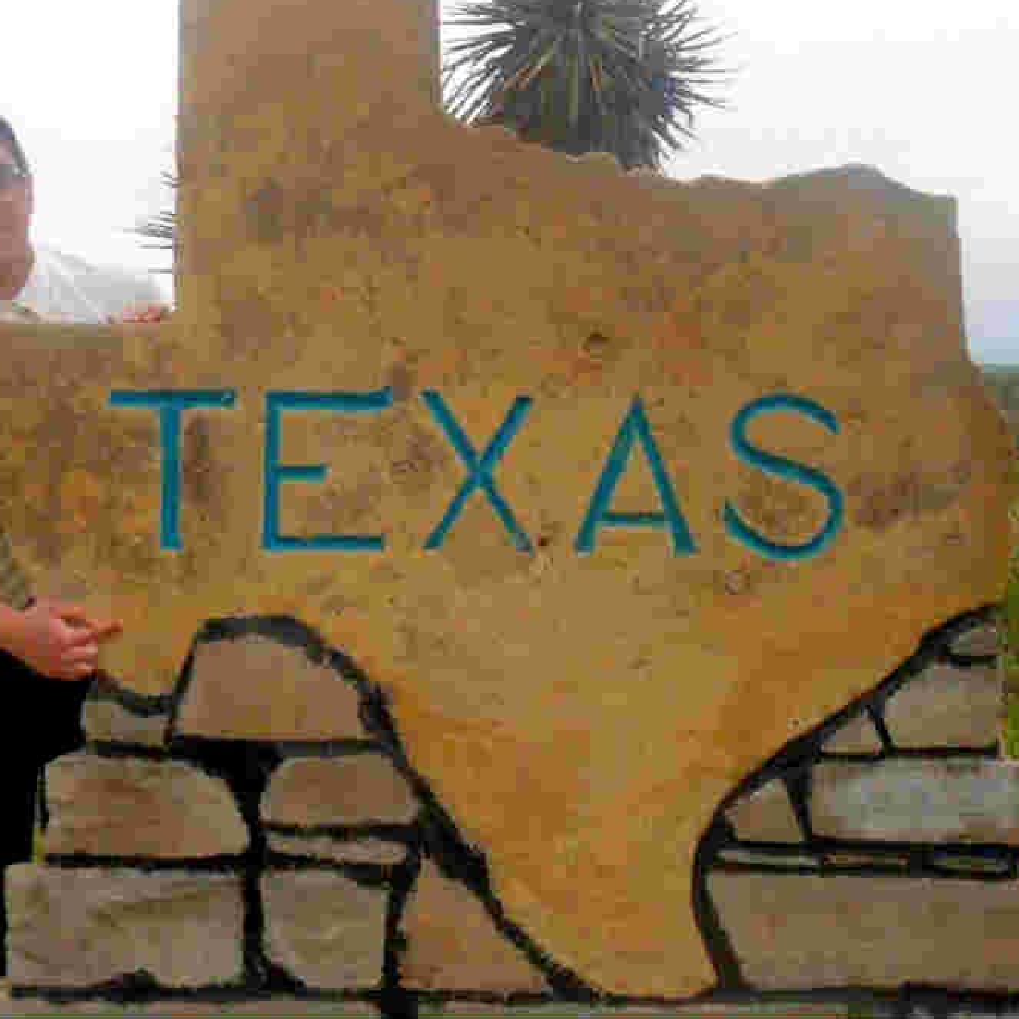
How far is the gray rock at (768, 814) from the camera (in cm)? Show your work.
Opposite edges: (726, 815), (795, 815)
Real size ≈ 12.3 cm
Size in pixels = 795 − 726 = 69 px
Focal length ≈ 1610 px
Depth = focal length × real size ÷ size in pixels = 1610 × 12.3 ÷ 69 = 287.0 cm
